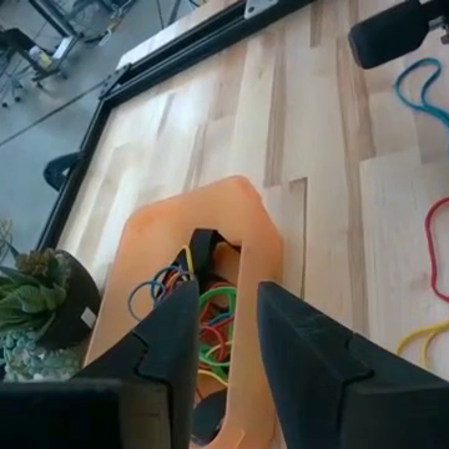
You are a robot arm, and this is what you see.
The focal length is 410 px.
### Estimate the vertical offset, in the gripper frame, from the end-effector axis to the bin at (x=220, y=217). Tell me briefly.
It's 5.0 centimetres down.

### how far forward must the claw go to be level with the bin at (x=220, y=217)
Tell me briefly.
Roughly 21.9 centimetres ahead of the tips.

